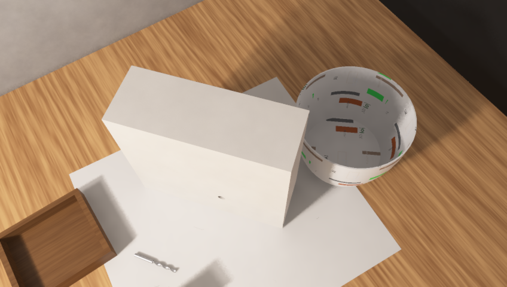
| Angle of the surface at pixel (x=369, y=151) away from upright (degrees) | 90 |
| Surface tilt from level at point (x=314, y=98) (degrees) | 80 |
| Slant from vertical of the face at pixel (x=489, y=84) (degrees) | 0 |
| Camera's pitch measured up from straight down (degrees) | 28 |
